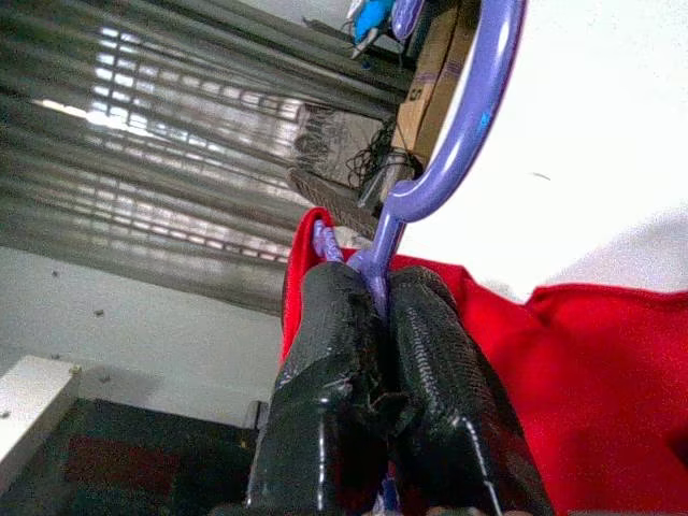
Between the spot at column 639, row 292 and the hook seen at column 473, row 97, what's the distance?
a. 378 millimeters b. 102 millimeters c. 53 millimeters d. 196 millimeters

d. 196 millimeters

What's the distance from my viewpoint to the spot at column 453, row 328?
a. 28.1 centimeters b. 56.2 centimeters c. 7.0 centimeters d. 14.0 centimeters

c. 7.0 centimeters

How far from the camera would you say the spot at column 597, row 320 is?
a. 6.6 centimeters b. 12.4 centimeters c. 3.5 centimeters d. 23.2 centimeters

d. 23.2 centimeters

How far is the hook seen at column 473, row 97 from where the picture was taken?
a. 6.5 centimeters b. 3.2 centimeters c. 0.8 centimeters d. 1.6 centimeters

a. 6.5 centimeters

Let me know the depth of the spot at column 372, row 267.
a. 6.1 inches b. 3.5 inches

b. 3.5 inches

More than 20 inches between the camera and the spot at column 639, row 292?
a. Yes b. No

b. No

